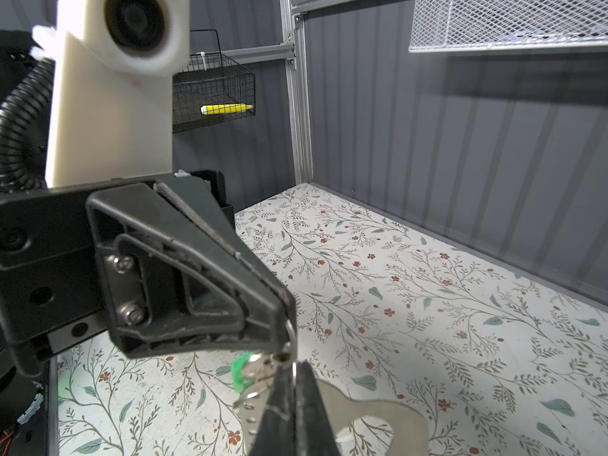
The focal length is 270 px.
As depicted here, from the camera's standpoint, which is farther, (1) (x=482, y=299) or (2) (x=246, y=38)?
(2) (x=246, y=38)

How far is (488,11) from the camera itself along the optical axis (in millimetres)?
352

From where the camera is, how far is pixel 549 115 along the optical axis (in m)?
0.434

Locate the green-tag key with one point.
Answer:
(259, 366)

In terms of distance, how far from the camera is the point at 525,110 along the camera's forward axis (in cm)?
45.3

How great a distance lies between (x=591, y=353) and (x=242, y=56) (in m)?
0.853

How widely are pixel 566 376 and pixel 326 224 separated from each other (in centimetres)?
48.0

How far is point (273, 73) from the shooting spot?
773 millimetres

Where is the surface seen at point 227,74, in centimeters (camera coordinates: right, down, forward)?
(-18.8, -35.0, 65.0)

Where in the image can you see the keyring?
[383,409]

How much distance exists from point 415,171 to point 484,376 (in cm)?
41.6

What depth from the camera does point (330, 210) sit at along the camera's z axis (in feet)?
2.507

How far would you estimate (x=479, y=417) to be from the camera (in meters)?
0.338

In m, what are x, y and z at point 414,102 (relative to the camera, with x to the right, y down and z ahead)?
(0.237, -0.254, 0.589)

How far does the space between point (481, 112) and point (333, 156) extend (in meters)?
0.418

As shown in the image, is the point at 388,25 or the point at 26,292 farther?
the point at 388,25

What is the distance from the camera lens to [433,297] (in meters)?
0.489

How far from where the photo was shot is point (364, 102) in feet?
2.243

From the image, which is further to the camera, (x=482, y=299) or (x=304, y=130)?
(x=304, y=130)
